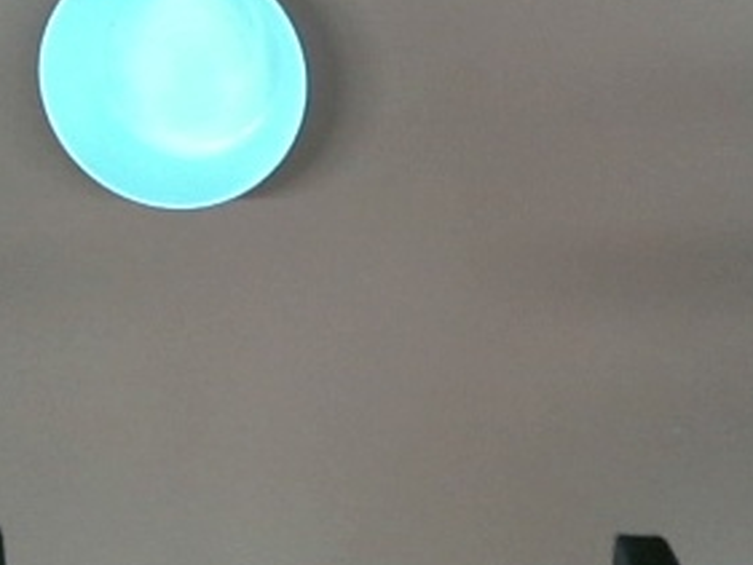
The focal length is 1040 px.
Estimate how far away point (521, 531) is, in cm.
57.6
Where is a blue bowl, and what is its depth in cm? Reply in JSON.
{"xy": [175, 78], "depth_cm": 51.0}
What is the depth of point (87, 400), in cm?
56.0
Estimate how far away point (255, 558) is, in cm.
58.5
